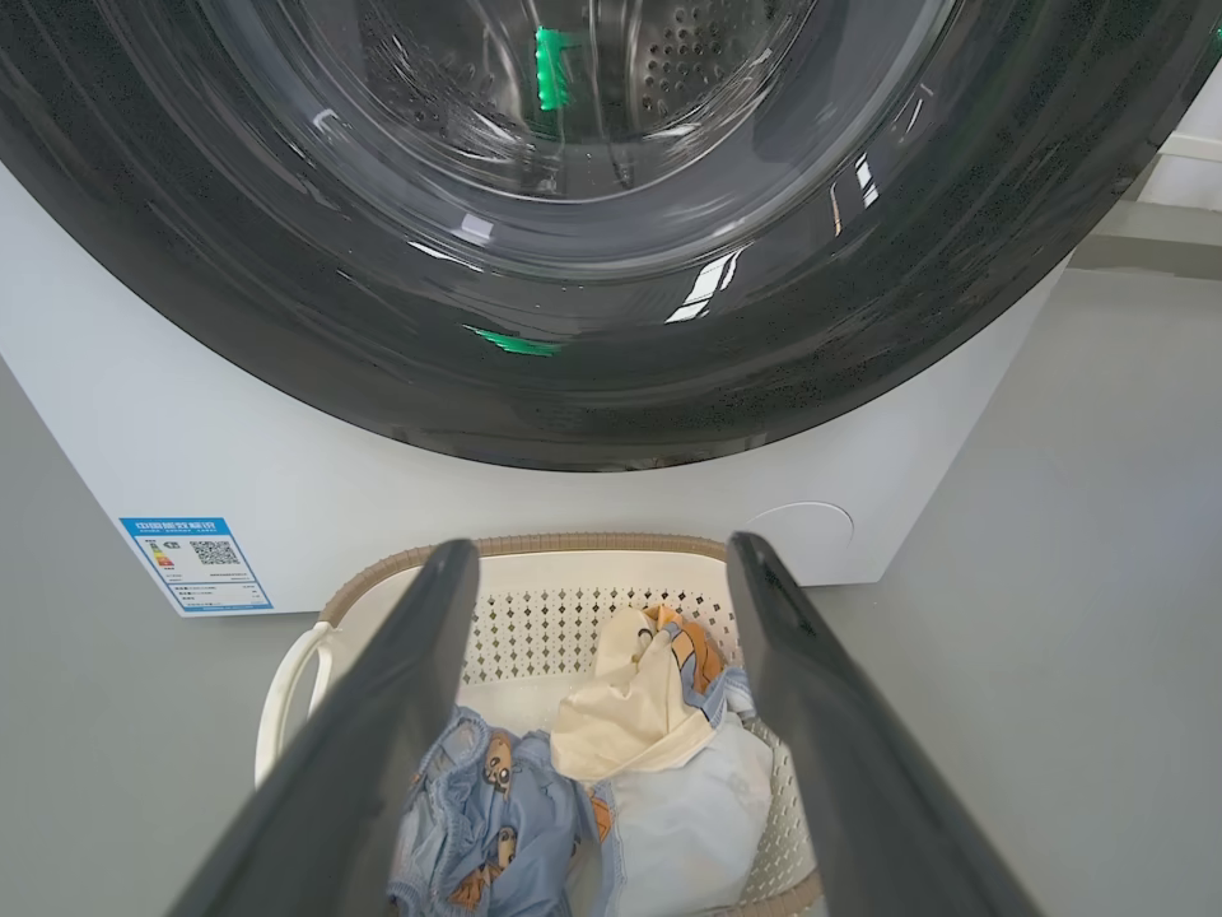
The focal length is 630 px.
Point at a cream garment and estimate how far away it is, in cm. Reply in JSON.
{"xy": [630, 727], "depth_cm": 35.0}
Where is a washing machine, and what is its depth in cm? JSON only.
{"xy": [433, 269], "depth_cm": 28.7}
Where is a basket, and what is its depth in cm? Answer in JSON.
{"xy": [563, 581], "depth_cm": 42.4}
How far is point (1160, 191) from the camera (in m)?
1.325
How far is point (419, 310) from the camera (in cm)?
28.4
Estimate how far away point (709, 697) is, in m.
0.352
